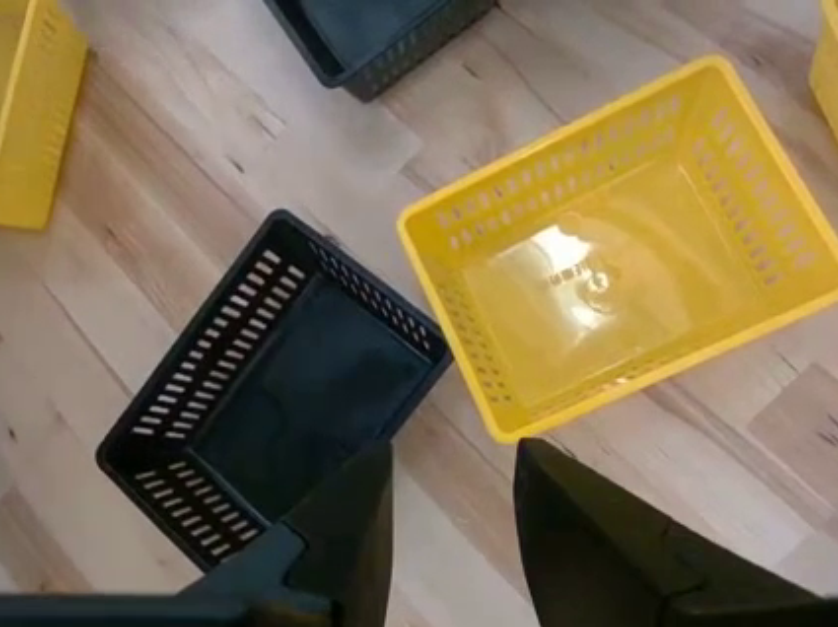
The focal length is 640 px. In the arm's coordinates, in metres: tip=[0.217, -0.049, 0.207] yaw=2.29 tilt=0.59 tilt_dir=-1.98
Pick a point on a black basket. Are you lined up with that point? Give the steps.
Black basket: pixel (355, 36)
Where the gripper would land: (542, 468)
Gap right in the picture: about -0.093 m
Gap up in the picture: about 0.243 m
Picture right, in the arm's axes = (cos(yaw), sin(yaw)) = (cos(2.29), sin(2.29)) = (-0.659, 0.752)
Picture up, in the arm's axes = (-sin(yaw), cos(yaw)) = (-0.752, -0.659)
Move = gap right * picture right + gap up * picture up = -0.093 * (-0.659, 0.752) + 0.243 * (-0.752, -0.659) = (-0.121, -0.230) m
New position = tip + move = (0.217, -0.049) + (-0.121, -0.230) = (0.096, -0.279) m
Distance to move = sqrt((-0.121)^2 + (-0.230)^2) = 0.260 m
Lined up (within 0.02 m)? 0.260 >= 0.02, so no
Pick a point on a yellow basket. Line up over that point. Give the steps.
Yellow basket: pixel (631, 247)
Where the gripper would land: (542, 468)
Gap right in the picture: about 0.047 m
Gap up in the picture: about 0.107 m
Picture right, in the arm's axes = (cos(yaw), sin(yaw)) = (cos(2.29), sin(2.29)) = (-0.659, 0.752)
Picture up, in the arm's axes = (-sin(yaw), cos(yaw)) = (-0.752, -0.659)
Move = gap right * picture right + gap up * picture up = 0.047 * (-0.659, 0.752) + 0.107 * (-0.752, -0.659) = (-0.111, -0.035) m
New position = tip + move = (0.217, -0.049) + (-0.111, -0.035) = (0.106, -0.084) m
Distance to move = sqrt((-0.111)^2 + (-0.035)^2) = 0.116 m
Already lined up (within 0.02 m)? 0.116 >= 0.02, so no
